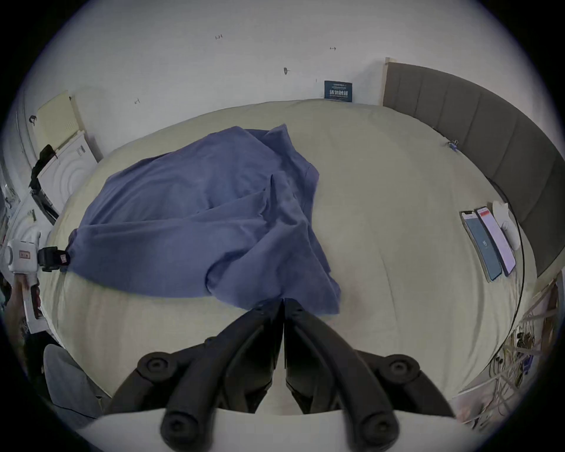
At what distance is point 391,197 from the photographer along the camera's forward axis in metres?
0.22

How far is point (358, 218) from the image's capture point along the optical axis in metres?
0.20

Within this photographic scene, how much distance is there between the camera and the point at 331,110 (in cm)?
51.7

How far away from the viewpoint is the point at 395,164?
0.27 meters

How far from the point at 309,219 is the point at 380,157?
0.23 metres

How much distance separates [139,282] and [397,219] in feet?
1.16

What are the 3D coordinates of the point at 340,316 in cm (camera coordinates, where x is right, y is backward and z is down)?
(5.4, -13.6, 8.4)

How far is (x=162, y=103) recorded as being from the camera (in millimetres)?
670

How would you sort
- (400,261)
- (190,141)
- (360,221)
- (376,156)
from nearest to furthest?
1. (400,261)
2. (360,221)
3. (376,156)
4. (190,141)

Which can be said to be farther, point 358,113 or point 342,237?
point 358,113

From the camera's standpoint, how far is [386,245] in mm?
173

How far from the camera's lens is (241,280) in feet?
0.50

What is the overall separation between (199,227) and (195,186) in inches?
4.02

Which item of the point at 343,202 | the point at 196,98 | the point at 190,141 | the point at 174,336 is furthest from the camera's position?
the point at 196,98

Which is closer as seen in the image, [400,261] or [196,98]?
[400,261]

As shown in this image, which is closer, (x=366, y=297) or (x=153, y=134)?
(x=366, y=297)

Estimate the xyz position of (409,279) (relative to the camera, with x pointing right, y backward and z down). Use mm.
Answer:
(142, -145, 59)

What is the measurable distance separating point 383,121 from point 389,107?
1.395ft

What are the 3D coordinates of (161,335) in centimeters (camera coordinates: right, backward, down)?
(-13.3, -12.6, 12.0)

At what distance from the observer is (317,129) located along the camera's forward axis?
1.246 ft

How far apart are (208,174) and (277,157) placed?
12.1 centimetres

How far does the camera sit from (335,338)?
0.06 m

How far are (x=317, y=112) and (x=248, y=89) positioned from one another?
53.8cm
